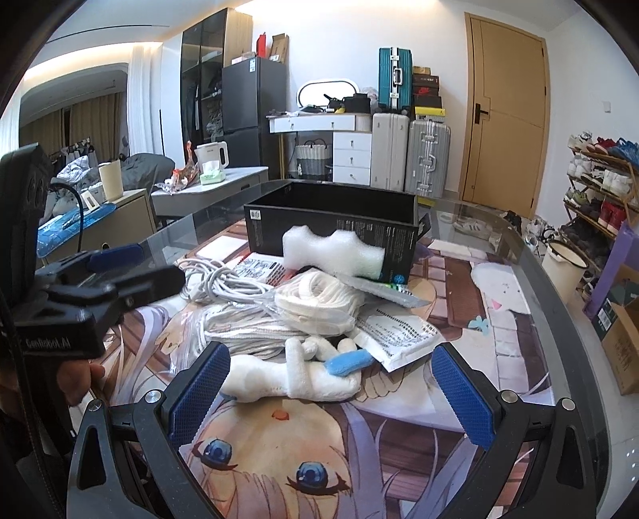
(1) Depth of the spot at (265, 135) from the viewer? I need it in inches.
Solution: 82.9 inches
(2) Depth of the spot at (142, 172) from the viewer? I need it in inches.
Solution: 54.0 inches
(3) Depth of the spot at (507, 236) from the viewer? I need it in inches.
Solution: 16.3 inches
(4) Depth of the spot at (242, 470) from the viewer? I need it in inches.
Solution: 3.9 inches
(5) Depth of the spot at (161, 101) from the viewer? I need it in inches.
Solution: 81.1 inches
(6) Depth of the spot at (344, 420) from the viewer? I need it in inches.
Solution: 5.2 inches
